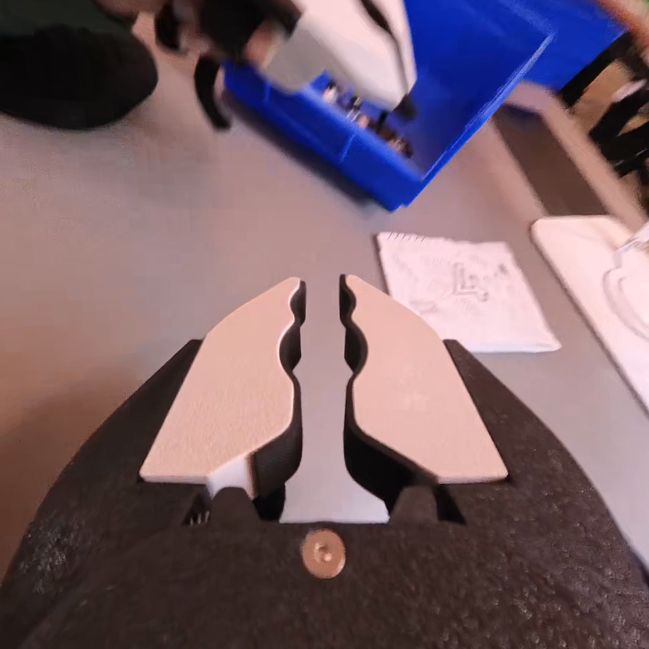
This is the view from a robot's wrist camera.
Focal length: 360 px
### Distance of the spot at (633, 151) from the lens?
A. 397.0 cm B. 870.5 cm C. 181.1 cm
C. 181.1 cm

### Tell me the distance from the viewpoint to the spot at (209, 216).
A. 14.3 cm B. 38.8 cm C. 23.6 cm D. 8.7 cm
C. 23.6 cm

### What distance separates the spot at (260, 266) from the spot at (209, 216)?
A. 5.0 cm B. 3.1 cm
A. 5.0 cm

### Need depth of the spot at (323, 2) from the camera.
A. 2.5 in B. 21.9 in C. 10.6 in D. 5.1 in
D. 5.1 in

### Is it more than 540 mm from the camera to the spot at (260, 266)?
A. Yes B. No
B. No

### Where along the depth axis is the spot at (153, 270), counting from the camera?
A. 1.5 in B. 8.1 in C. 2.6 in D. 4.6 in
B. 8.1 in

